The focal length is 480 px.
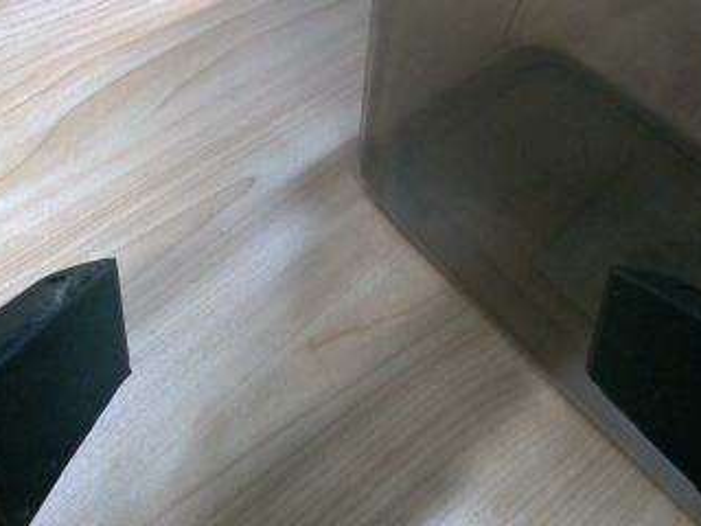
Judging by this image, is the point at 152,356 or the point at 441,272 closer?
the point at 152,356

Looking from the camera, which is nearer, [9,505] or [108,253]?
[9,505]

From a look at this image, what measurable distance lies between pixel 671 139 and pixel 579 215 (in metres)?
0.022

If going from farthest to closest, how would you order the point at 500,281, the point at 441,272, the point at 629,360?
the point at 441,272
the point at 500,281
the point at 629,360

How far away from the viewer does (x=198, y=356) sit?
0.444ft

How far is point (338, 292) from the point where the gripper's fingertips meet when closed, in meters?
0.037

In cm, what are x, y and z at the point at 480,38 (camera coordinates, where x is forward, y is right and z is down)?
(8.4, 2.2, -3.9)

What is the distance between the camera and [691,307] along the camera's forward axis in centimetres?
7.4

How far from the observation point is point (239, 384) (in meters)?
0.134

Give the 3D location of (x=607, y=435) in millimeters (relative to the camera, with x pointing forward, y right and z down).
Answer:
(144, 75, 50)

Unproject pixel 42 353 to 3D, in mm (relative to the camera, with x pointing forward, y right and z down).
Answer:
(66, -45, 13)

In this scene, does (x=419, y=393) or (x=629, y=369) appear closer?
(x=629, y=369)

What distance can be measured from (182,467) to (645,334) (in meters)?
0.110

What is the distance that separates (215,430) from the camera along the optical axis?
12.8cm

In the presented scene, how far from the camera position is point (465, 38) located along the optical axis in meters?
0.086

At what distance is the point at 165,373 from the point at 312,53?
138mm

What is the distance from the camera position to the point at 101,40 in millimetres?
182

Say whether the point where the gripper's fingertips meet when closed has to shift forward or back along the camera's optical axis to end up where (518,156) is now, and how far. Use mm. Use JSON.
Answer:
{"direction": "back", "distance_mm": 21}

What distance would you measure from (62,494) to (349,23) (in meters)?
0.200

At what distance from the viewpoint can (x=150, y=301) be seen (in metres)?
0.140

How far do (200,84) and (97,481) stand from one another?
0.459 ft

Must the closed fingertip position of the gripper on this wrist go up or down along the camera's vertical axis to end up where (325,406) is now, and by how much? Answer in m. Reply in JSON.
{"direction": "down", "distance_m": 0.033}

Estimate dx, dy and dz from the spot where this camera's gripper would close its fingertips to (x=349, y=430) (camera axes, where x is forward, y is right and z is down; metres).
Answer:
(0.019, -0.001, 0.039)

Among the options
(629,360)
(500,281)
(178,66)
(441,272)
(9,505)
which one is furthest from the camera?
(178,66)

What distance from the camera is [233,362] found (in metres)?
0.136

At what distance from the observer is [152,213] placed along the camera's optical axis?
0.153 meters

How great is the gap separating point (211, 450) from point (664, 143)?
120 mm
